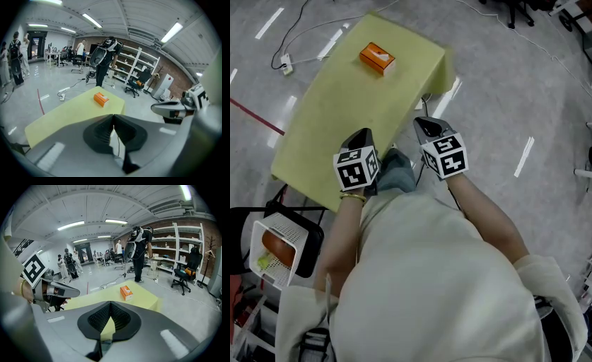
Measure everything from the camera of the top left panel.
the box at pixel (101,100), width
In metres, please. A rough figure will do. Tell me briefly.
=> Roughly 0.10 metres.
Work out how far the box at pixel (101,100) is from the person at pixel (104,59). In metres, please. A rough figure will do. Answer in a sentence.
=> The distance is about 0.99 metres.
